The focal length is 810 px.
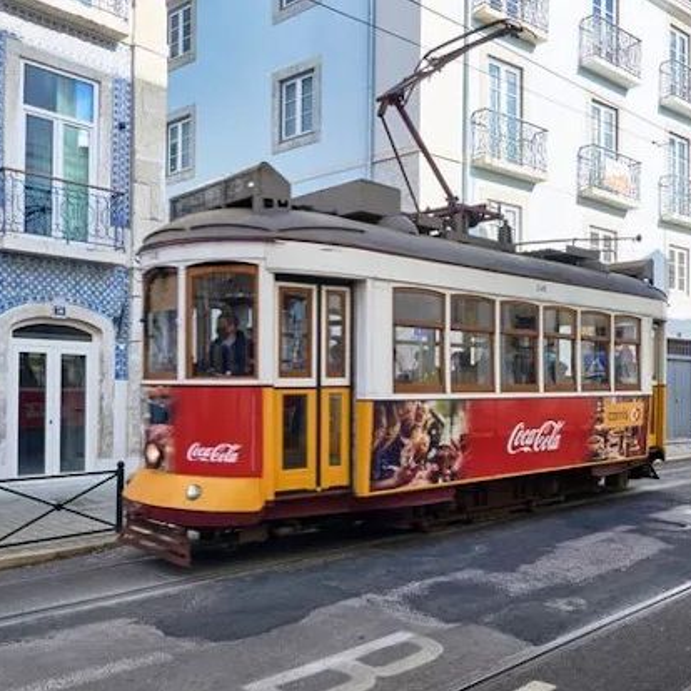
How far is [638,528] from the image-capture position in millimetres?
9599

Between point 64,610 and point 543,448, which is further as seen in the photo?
point 543,448

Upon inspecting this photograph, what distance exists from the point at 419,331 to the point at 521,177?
11.5 meters

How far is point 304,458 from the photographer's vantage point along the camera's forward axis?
7801 millimetres

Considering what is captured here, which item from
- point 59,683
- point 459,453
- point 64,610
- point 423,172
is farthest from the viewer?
point 423,172

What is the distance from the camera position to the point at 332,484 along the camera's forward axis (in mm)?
7993

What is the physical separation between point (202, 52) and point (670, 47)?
13761 mm

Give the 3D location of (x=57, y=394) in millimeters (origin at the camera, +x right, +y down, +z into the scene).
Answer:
(-4592, 795, 12938)

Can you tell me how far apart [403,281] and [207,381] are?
2.30 m

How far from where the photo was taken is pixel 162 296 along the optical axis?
8093 millimetres

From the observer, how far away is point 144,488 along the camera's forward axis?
7.85 m

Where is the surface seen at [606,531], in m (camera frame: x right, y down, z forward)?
(3.07, 2.19, 9.39)

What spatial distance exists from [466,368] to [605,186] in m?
14.0

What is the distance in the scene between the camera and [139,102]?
1396 cm

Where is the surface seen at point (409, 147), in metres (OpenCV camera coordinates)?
(1.35, -4.13, 17.18)

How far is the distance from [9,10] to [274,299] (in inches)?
315

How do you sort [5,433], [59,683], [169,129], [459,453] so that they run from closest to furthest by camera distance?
[59,683]
[459,453]
[5,433]
[169,129]

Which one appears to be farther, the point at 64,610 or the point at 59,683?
the point at 64,610

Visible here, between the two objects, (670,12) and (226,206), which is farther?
(670,12)

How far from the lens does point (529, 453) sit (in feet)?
33.3

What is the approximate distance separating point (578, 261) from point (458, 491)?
418cm

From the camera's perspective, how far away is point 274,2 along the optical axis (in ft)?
67.6

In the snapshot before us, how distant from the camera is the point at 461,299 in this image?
360 inches
